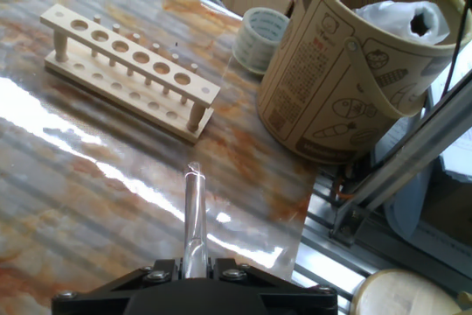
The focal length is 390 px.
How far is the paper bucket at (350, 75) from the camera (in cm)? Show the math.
Actual size ≈ 21.7 cm
Edge pixels: (262, 81), (432, 81)
Size in pixels = 432 - 262 = 170 px
Distance from the camera = focal length * actual size / size in pixels = 390 * 21.7 / 170 = 49.8 cm
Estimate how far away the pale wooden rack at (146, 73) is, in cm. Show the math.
Actual size ≈ 23.5 cm
Edge pixels: (53, 30), (212, 113)
Size in pixels = sqrt((212 - 53)^2 + (113 - 30)^2) = 179 px
Distance from the camera = focal length * actual size / size in pixels = 390 * 23.5 / 179 = 51.2 cm
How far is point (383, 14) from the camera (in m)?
0.430
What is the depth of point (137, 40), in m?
0.517
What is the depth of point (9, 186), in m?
0.436
